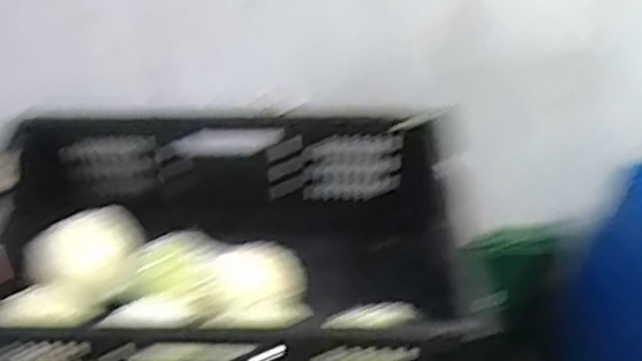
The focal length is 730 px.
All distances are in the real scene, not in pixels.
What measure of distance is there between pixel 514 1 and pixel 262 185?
49.8cm

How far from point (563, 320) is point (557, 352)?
0.065 meters

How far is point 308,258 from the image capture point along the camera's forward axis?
42.97 inches

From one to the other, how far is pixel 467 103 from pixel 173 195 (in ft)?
1.741

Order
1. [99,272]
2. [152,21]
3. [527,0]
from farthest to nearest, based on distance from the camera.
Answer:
[527,0]
[152,21]
[99,272]

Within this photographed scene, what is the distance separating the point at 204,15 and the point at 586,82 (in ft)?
2.232

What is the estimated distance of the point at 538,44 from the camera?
1259 mm

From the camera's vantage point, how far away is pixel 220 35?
3.595 feet

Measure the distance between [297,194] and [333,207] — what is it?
0.189 ft

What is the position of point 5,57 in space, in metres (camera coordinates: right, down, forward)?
(-0.481, -0.186, 1.111)

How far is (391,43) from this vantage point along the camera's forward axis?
1.184m

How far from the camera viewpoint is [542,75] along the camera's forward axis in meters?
1.298

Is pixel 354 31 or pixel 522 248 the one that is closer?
pixel 354 31

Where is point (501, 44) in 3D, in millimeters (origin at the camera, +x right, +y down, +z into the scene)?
(294, -219, 1244)

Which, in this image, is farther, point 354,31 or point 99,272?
point 354,31

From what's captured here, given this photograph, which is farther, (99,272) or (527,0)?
(527,0)

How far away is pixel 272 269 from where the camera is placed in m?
0.963

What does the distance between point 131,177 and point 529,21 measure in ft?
2.244

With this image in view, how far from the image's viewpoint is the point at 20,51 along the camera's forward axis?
3.671 feet

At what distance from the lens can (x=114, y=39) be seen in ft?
3.571

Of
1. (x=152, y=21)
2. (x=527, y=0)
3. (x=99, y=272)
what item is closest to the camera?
(x=99, y=272)

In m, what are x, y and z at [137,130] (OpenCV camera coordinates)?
(-0.265, -0.070, 1.051)

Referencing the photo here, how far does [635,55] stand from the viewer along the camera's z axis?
1.308m
